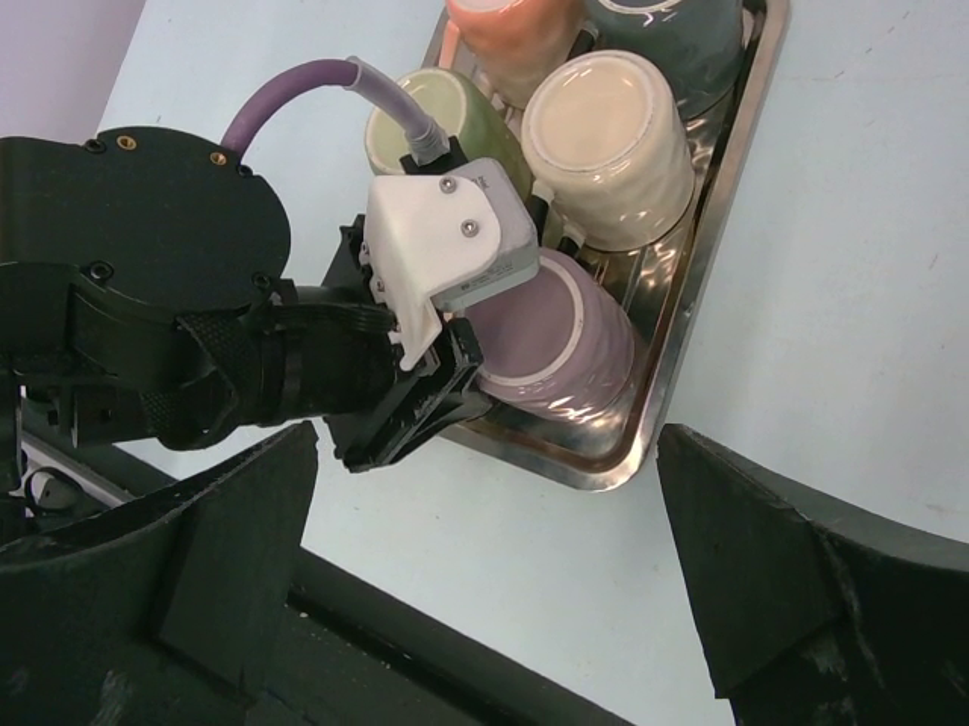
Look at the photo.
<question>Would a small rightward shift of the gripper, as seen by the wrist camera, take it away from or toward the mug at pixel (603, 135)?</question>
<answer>toward</answer>
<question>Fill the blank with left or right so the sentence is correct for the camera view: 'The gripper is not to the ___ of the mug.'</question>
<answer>right</answer>
